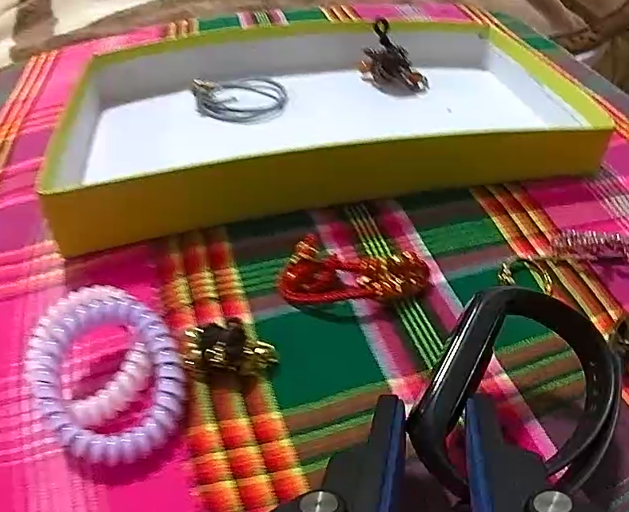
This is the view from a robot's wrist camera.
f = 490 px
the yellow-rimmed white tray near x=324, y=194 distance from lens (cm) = 21
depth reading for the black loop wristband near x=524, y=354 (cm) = 16
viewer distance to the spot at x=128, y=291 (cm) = 18
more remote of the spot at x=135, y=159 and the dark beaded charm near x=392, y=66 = dark beaded charm near x=392, y=66
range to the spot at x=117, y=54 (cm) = 28
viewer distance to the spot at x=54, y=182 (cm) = 19
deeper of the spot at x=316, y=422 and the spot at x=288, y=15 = spot at x=288, y=15
